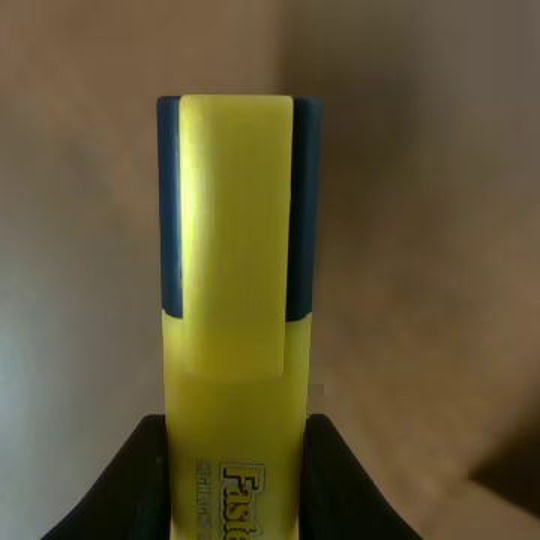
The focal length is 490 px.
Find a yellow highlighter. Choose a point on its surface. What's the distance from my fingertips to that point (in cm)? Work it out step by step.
Where the fingertips would meet: at (226, 443), depth ≈ 9.5 cm
Yellow highlighter: at (239, 141), depth ≈ 6.9 cm
Ahead = object depth - fingertip depth = 6.9 - 9.5 = -2.6 cm
Right of the fingertips ≈ 0.2 cm
Down from the fingertips ≈ -5.2 cm
Straight-line distance = √(ahead² + right² + down²) = √((-2.6)² + 0.2² + (-5.2)²) = 5.8 cm
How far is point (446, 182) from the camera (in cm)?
25.0
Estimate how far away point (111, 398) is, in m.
0.211
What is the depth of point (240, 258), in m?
0.073
